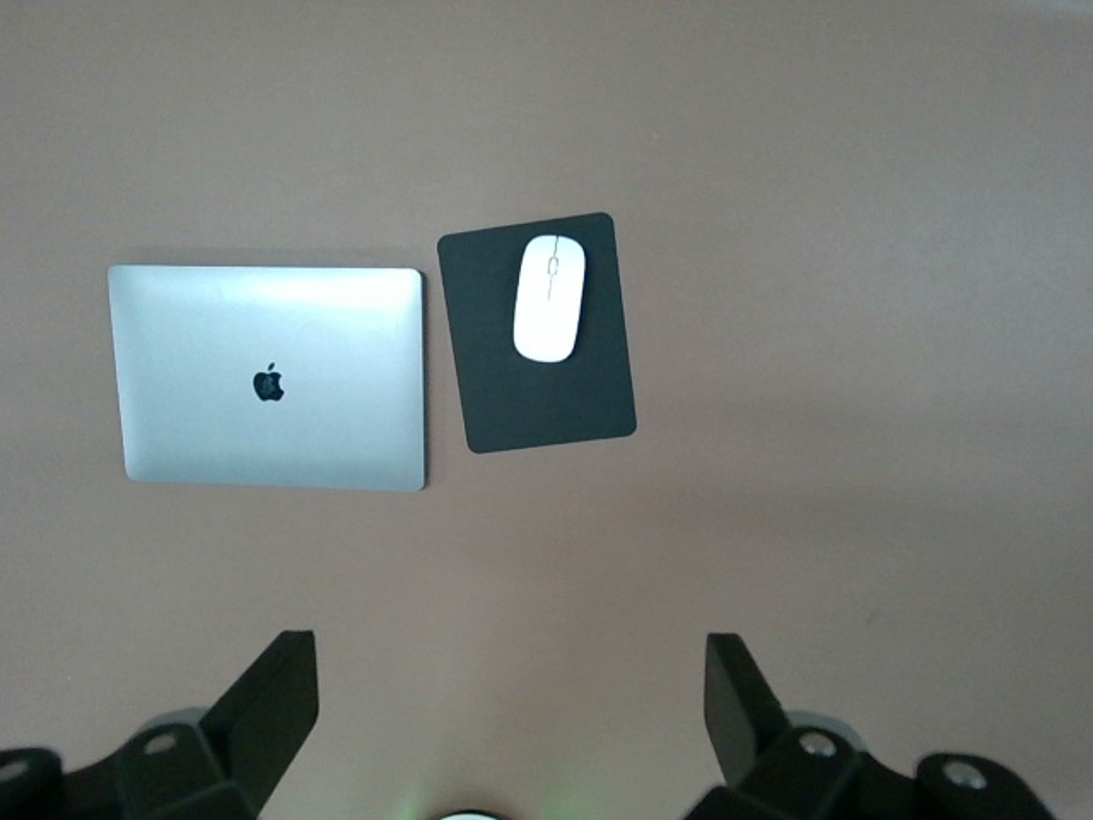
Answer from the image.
will need to grip the white mouse, how wide is it
Answer in inches.
Answer:
2.3 inches.
Work out how long the white mouse is. Answer in inches.
Answer:
4.5 inches.
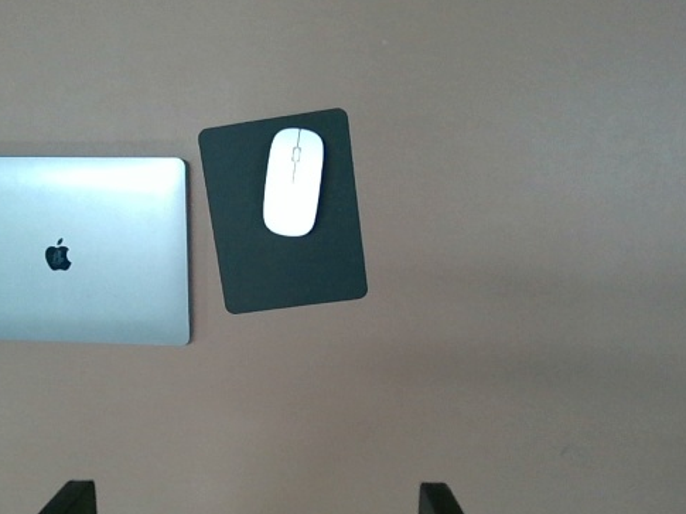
will need to grip the mouse, how wide is it
Answer in inches.
Answer:
2.2 inches.
Work out how long the mouse is. Answer in inches.
Answer:
4.5 inches.
